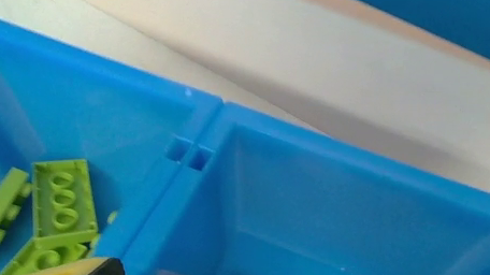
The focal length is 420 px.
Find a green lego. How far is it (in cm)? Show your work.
Location: (65, 220)
Edge pixels: (33, 206), (92, 201)
Size in pixels = √((92 - 33)² + (206 - 201)²) = 59 px
Real size ≈ 3.4 cm
Depth = focal length × real size / size in pixels = 420 × 3.4 / 59 = 24.2 cm
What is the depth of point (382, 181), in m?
0.195
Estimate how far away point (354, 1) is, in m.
0.256
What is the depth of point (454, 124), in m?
0.275
